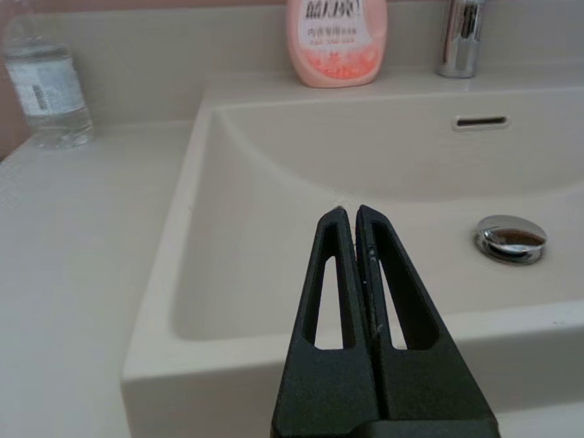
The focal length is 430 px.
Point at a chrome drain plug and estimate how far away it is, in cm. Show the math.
Pixel: (511, 238)
Edges: (476, 231), (543, 248)
Size in pixels = √((543 - 476)² + (248 - 231)²) = 69 px
True size ≈ 6.3 cm
Depth = focal length × true size / size in pixels = 430 × 6.3 / 69 = 39.3 cm
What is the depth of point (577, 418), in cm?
20.8
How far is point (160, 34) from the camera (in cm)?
48.4
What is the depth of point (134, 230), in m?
0.344
